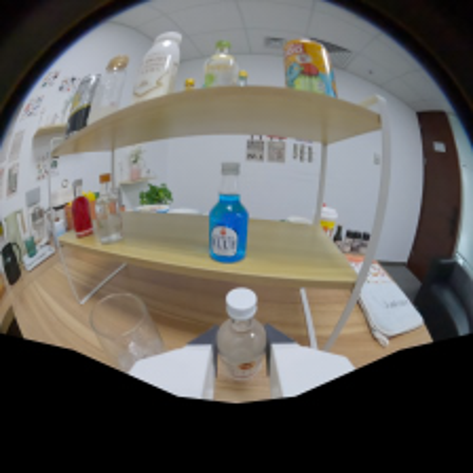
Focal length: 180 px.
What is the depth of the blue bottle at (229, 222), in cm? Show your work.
Actual size: about 9.5 cm
Edges: (229, 163), (229, 260)
Size in the image = 260 - 163 = 97 px
Depth = focal length * actual size / size in the image = 180 * 9.5 / 97 = 17.6 cm
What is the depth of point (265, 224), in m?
0.317
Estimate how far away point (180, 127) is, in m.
0.229
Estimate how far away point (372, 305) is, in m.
0.297
